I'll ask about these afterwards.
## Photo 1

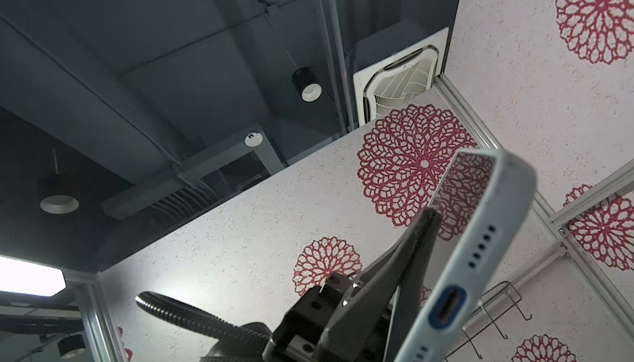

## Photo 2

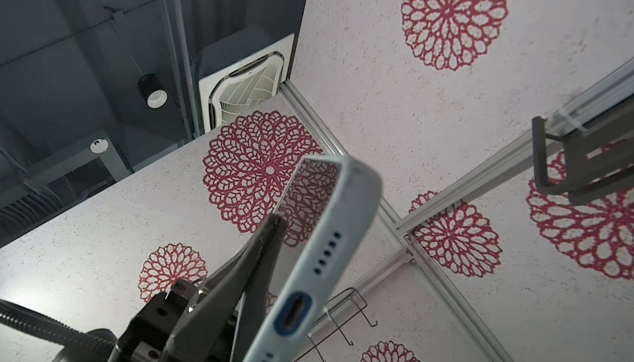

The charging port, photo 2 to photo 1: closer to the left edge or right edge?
right edge
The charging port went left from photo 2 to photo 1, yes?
no
